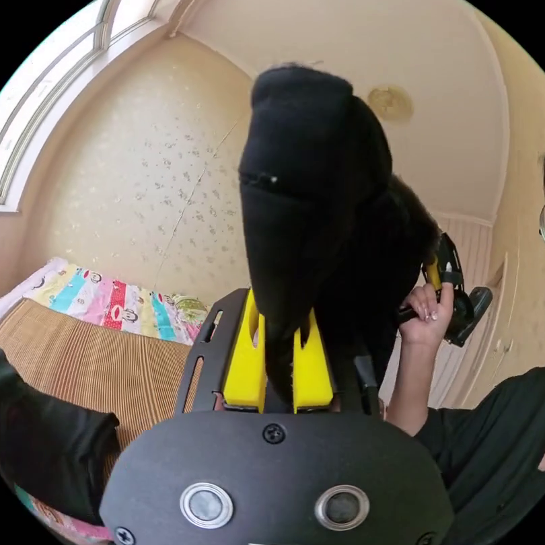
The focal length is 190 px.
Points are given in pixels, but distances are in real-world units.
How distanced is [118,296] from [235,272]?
1071mm

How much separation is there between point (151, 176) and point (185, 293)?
994 millimetres

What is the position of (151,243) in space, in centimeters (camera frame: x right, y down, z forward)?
(-93.1, -23.7, 130.3)

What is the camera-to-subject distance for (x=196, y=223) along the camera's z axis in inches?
58.73

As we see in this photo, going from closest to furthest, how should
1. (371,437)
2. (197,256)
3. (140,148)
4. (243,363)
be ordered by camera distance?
1. (371,437)
2. (243,363)
3. (140,148)
4. (197,256)

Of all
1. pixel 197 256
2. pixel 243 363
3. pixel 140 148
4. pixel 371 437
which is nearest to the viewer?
pixel 371 437

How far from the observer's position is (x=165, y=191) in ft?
4.141

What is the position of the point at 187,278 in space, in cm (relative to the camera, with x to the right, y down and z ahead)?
(-73.8, 4.2, 156.6)

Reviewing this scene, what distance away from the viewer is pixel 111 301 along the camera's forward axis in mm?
886

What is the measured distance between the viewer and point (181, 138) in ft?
3.867

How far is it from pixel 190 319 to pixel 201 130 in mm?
1464

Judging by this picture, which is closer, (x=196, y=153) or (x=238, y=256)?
(x=196, y=153)

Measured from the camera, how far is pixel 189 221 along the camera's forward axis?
144.7 centimetres

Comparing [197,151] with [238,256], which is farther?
[238,256]

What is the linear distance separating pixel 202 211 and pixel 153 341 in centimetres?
108.5

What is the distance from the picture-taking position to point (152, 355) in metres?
0.704

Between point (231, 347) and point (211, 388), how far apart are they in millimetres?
20

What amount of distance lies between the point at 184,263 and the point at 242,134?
4.034 feet

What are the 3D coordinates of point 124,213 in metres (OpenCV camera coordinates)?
(-1.074, -0.443, 1.117)

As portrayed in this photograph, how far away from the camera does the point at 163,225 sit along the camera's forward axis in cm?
132.4

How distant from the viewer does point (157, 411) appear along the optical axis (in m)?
0.444

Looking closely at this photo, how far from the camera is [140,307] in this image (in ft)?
3.406
